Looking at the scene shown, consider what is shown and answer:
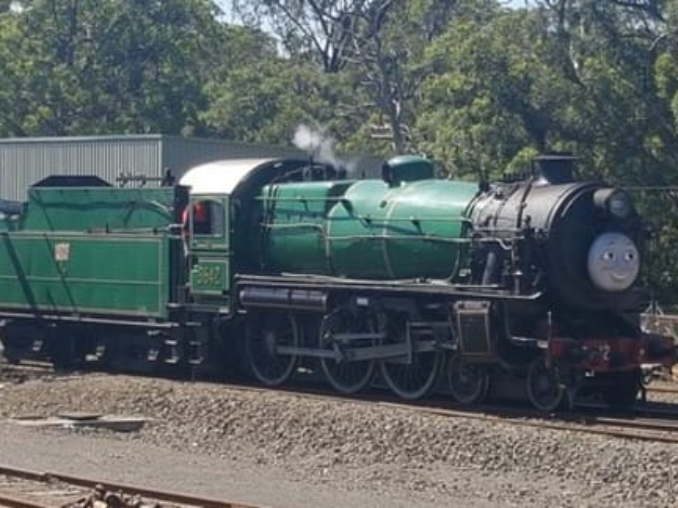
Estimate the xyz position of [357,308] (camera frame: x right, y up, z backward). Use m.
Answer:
(0.25, -0.74, -22.39)

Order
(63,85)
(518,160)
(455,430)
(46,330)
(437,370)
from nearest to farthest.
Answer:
(455,430)
(437,370)
(46,330)
(518,160)
(63,85)

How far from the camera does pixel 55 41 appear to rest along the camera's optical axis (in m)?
58.7

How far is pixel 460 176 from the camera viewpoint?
42752 millimetres

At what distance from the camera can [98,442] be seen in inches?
733

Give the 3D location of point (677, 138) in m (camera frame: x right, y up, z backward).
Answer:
(8.68, 2.96, -42.40)

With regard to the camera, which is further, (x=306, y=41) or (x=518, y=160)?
(x=306, y=41)

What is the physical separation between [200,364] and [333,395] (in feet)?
9.82

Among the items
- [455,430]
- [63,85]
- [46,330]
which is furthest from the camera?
[63,85]

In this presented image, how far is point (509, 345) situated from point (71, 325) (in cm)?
946

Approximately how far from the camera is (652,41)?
143 ft

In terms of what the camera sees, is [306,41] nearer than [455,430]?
No

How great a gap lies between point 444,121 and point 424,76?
14.1m

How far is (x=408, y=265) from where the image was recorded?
22057mm

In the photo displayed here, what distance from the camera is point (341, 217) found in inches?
903

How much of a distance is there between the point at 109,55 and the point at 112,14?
1446 millimetres

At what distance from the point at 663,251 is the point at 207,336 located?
2330 centimetres

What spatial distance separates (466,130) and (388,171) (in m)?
19.9

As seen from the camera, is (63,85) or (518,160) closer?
(518,160)

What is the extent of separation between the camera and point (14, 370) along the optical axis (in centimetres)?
2634

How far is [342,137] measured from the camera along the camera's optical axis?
60.9 m

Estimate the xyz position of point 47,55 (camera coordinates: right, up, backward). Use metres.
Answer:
(-10.27, 7.01, -58.06)

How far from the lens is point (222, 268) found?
24359 millimetres
